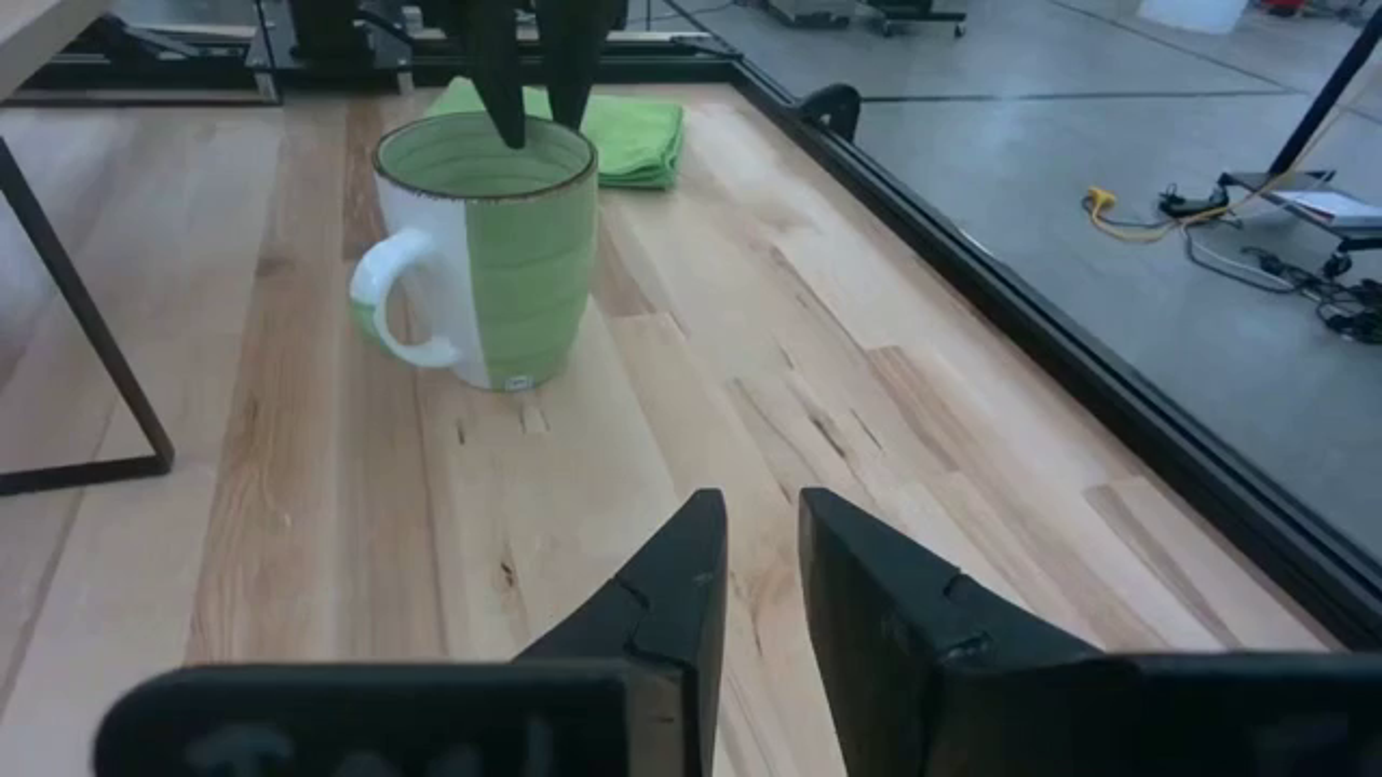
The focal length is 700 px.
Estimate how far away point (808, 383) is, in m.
0.359
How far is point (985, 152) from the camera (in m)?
3.030
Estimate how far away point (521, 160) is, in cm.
31.2
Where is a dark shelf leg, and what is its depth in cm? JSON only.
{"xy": [70, 475], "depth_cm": 26.6}
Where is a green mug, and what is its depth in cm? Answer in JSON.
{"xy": [486, 203], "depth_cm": 25.5}
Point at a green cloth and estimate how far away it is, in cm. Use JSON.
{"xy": [631, 126], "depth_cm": 55.9}
